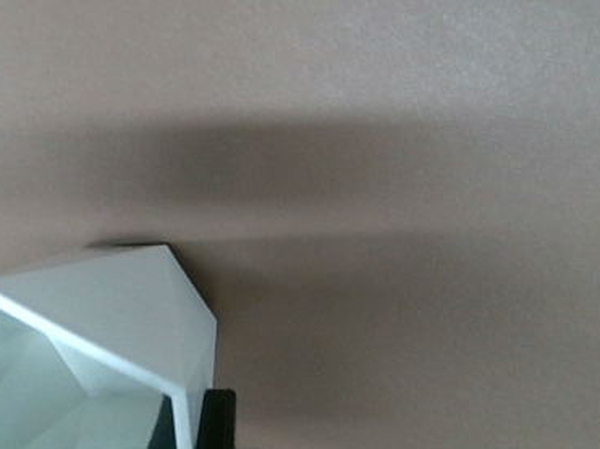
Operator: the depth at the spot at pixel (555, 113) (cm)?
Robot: 20.8 centimeters
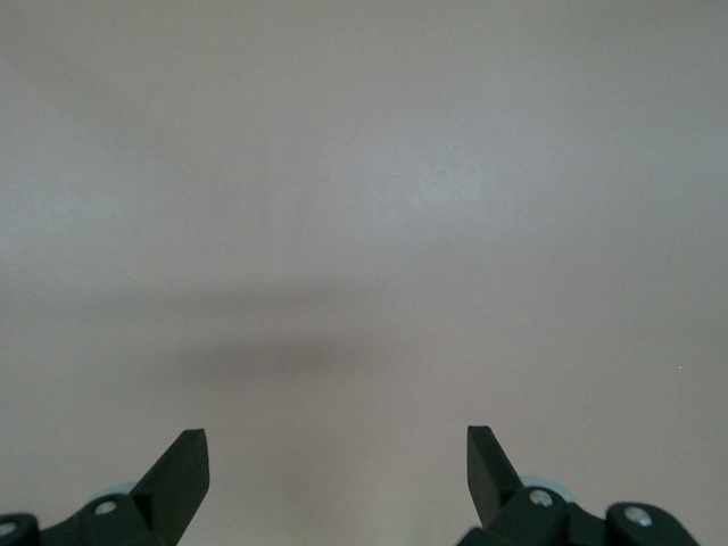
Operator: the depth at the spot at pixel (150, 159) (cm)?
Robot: 60.4 centimeters
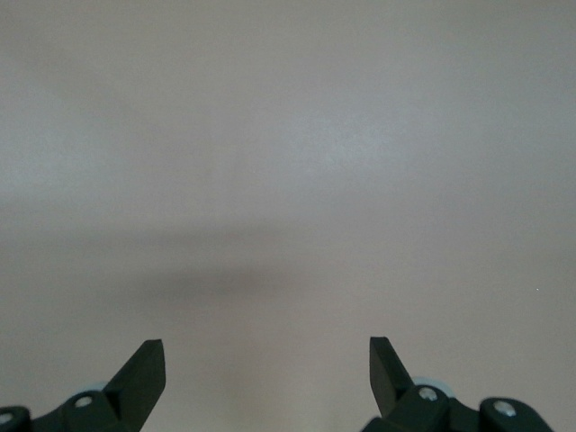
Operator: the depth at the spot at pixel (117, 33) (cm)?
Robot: 58.7 centimeters
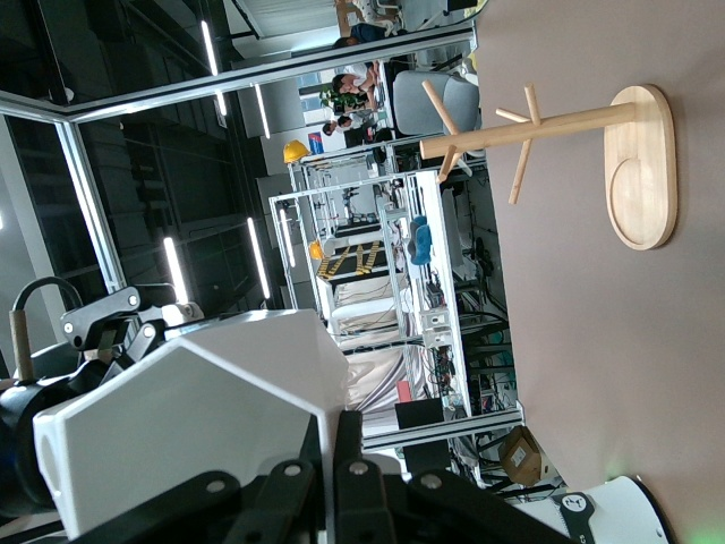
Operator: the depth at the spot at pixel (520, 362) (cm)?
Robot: 127.0 centimeters
